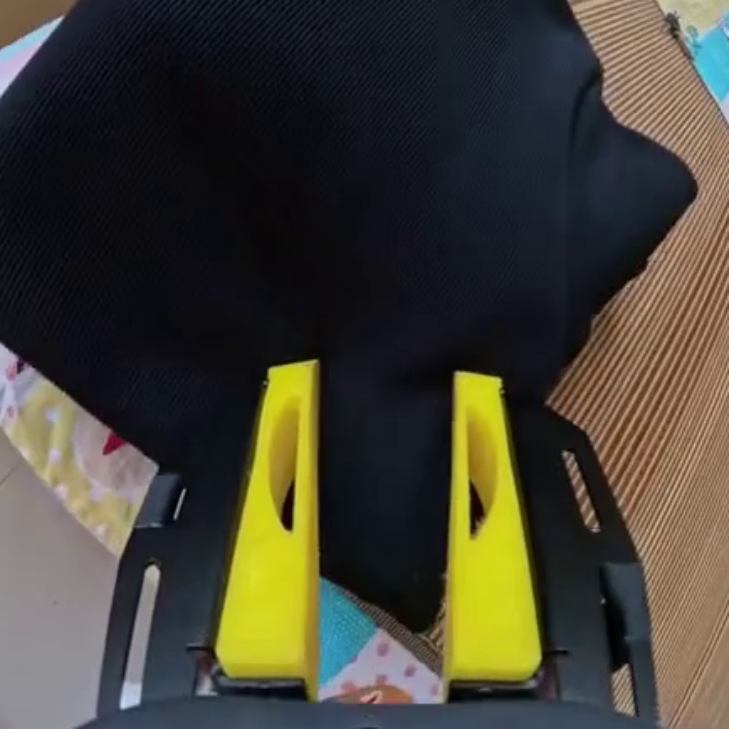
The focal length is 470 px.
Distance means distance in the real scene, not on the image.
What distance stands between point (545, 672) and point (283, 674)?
0.039 meters

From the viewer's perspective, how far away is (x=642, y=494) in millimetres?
290

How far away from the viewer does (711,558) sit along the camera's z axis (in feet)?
1.066

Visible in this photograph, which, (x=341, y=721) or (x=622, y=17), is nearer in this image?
(x=341, y=721)

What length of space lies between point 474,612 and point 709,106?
651mm

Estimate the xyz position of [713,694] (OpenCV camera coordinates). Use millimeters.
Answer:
(347, 332, 320)

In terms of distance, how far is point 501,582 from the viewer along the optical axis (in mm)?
69

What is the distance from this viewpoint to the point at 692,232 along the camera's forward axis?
1.172 feet

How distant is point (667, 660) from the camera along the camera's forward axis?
291mm

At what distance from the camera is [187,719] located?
4.6 centimetres

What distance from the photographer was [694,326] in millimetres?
340

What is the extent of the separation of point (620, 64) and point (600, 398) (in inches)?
12.57

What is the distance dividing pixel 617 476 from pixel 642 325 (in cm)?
11.4

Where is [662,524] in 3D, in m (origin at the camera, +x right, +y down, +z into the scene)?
(0.223, 0.120, 0.298)

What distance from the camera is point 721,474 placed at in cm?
34.1

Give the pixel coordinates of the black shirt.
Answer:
[318,101]
